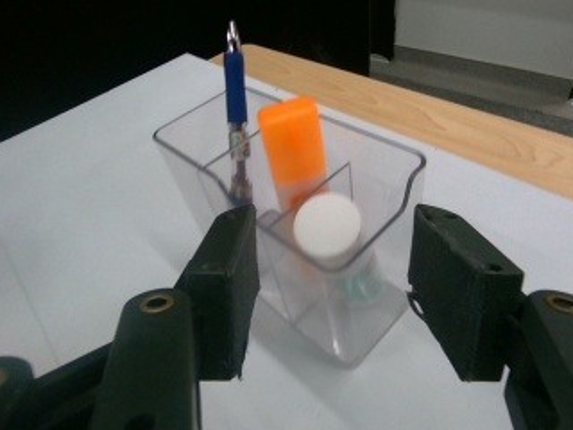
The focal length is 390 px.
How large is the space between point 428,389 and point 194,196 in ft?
0.507

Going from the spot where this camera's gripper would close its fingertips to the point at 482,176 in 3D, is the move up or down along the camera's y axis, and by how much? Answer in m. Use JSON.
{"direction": "up", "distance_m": 0.035}

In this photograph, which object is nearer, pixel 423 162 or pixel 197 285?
pixel 197 285

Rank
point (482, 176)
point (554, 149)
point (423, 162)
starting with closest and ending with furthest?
point (423, 162), point (482, 176), point (554, 149)

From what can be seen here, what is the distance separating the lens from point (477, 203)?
26.4 cm

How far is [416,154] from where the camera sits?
15.6cm

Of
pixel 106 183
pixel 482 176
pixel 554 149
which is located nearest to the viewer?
pixel 482 176

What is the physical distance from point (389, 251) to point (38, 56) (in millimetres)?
875

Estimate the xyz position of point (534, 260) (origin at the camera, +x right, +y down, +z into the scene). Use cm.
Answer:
(14.7, 2.7, 22.5)

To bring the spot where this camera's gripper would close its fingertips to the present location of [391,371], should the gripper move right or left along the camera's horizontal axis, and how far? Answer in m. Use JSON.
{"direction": "right", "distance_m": 0.041}

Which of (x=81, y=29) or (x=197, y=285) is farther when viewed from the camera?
(x=81, y=29)

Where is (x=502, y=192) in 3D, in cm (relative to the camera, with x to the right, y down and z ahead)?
(15.1, -1.6, 26.6)

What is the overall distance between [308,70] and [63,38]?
0.590 meters

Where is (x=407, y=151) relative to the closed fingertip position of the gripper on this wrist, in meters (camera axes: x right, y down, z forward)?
(0.037, -0.033, 0.047)

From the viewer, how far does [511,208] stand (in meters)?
0.255

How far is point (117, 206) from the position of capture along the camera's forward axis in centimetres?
33.3

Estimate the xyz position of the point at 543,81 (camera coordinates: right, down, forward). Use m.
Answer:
(0.949, -0.493, 1.394)

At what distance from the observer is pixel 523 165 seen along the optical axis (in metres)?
0.309

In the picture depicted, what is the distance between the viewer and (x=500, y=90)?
59.20 inches

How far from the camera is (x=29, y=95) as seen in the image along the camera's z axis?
2.592 feet

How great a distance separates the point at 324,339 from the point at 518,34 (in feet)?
5.290

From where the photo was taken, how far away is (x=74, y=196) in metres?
0.355

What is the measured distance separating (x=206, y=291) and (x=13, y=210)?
363 millimetres

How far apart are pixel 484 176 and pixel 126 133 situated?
0.350 metres

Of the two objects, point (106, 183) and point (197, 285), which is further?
point (106, 183)

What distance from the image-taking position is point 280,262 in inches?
6.67

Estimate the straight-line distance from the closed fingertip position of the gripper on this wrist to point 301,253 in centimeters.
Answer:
3.8
